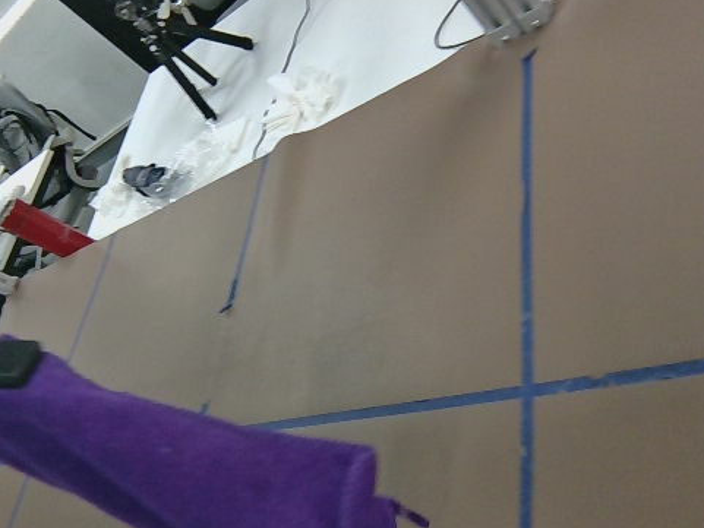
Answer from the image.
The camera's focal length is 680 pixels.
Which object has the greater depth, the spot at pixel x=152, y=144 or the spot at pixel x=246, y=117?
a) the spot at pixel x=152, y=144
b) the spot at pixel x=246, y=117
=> a)
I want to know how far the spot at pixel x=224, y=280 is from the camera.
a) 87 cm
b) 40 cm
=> a)
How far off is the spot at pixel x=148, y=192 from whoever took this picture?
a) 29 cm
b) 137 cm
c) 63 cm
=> b)
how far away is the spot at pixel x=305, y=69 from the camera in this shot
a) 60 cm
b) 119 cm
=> b)
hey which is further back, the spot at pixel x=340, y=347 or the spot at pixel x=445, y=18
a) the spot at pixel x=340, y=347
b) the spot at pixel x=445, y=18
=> b)
